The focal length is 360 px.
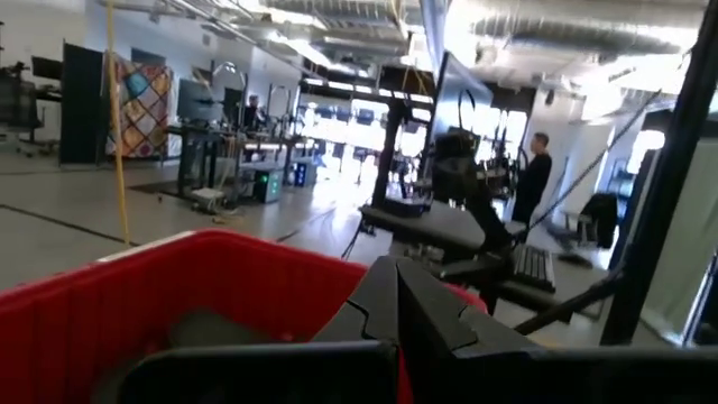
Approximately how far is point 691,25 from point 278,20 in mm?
4704

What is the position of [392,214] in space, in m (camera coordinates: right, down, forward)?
(0.104, 0.032, 1.254)

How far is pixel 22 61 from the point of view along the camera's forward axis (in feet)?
15.50

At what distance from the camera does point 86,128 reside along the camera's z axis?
15.627 feet

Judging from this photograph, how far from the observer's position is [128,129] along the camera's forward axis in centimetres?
497.6

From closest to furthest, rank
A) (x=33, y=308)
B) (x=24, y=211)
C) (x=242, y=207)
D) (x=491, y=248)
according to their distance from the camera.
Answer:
(x=33, y=308), (x=491, y=248), (x=24, y=211), (x=242, y=207)

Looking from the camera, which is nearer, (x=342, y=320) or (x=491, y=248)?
(x=342, y=320)

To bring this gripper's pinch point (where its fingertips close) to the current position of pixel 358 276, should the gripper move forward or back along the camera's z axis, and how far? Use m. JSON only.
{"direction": "forward", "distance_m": 0.409}

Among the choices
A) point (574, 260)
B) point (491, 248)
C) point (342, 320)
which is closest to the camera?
point (342, 320)

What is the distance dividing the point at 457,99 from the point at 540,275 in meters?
0.63

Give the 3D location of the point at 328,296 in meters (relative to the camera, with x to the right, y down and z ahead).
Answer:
(-0.049, 0.133, 0.531)

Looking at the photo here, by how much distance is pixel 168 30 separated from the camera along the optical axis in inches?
203.75

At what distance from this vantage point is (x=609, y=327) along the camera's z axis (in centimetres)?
63.7

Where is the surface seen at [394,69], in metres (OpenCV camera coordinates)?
(0.487, -2.049, 5.441)

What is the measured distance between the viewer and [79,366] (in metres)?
0.38

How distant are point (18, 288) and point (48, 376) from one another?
3.71 inches

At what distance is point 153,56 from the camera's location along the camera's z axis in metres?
5.17

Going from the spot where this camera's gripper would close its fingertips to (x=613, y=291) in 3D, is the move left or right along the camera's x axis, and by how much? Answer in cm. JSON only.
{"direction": "right", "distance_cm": 43.0}

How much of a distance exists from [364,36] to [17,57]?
14.976ft

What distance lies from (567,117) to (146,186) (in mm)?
5565

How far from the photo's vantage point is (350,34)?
16.806ft

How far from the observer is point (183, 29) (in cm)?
523.7

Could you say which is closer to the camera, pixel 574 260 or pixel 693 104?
pixel 693 104

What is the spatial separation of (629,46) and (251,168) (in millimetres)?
4395

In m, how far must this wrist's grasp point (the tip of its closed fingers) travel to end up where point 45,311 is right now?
0.39

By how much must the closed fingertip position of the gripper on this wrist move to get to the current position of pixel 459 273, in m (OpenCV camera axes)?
(0.205, 0.130, 0.691)

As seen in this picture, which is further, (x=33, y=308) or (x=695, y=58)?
(x=695, y=58)
